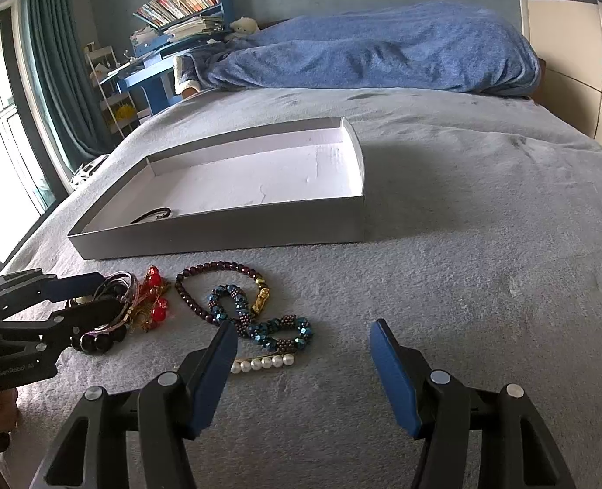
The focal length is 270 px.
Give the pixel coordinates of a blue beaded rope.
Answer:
(278,328)

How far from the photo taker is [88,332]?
128 millimetres

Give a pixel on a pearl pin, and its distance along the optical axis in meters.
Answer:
(263, 362), 0.123 meters

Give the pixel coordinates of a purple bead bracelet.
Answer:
[216,267]

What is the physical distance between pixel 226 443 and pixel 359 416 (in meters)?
0.061

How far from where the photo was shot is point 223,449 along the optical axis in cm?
9.1

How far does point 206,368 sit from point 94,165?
1.867 m

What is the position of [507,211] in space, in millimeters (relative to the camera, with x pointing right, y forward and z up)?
(181, 183, 32)

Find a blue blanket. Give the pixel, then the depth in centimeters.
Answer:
[370,47], 71.3 centimeters

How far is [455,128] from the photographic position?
357mm

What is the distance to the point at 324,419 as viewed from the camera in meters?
0.099

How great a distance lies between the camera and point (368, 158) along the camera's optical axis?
28.5 cm

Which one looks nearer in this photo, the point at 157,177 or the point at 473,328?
the point at 473,328

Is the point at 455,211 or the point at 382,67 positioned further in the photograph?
the point at 382,67

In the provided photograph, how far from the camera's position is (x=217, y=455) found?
3.49 inches

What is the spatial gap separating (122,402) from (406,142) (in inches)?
14.57

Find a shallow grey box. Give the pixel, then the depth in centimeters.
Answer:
[216,235], 18.6 centimeters

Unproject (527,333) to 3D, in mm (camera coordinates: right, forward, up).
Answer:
(129, 106, -48)

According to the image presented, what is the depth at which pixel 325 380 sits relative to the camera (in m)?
0.114

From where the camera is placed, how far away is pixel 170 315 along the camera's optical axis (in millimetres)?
157

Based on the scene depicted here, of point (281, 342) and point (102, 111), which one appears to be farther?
point (102, 111)

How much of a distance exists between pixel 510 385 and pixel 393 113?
1.548 ft
